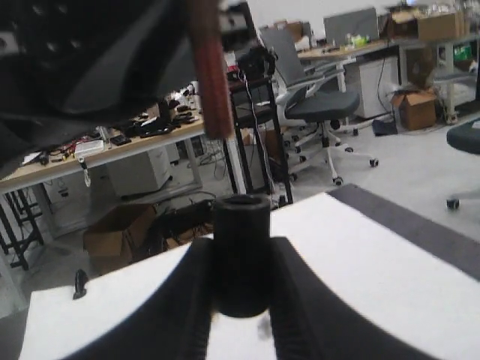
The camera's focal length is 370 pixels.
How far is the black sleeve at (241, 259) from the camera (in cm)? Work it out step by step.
Real size ≈ 3.6 cm
Edge pixels: (241, 194), (241, 317)
Size in pixels = 317 − 194 = 123 px
Depth = focal length × real size / size in pixels = 370 × 3.6 / 123 = 10.8 cm
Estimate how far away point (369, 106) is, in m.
3.464
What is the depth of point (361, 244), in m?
0.611
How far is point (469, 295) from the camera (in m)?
0.462
